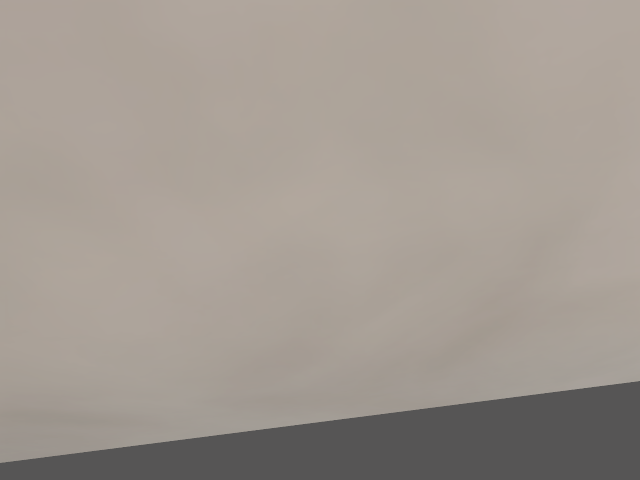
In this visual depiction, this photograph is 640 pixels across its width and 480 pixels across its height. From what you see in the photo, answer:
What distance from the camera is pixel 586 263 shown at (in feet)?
1.330

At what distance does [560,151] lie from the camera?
292 millimetres

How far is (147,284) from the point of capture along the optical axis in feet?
1.147

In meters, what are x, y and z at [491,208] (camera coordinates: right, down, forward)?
(0.114, -0.021, 0.329)

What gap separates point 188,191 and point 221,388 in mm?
308

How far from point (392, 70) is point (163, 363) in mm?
346

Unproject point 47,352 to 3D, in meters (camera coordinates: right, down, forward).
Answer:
(-0.227, 0.094, 0.412)

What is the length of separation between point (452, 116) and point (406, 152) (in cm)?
3.2

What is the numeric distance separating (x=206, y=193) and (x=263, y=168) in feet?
0.123

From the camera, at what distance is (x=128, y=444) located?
63.8cm

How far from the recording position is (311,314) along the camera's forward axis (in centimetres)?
41.6

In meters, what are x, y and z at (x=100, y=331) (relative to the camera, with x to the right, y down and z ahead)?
(-0.175, 0.073, 0.395)

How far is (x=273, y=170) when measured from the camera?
0.902 feet

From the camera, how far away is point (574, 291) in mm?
444

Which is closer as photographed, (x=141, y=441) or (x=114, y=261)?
(x=114, y=261)

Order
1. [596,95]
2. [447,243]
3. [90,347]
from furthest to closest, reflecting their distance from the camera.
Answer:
1. [90,347]
2. [447,243]
3. [596,95]

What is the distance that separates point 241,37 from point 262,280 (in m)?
0.194

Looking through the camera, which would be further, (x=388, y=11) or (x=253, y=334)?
(x=253, y=334)

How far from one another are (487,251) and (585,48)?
168 mm

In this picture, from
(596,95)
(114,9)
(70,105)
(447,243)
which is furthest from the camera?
(447,243)

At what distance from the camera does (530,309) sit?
1.518 ft

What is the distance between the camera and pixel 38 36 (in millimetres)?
198

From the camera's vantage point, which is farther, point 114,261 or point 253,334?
point 253,334
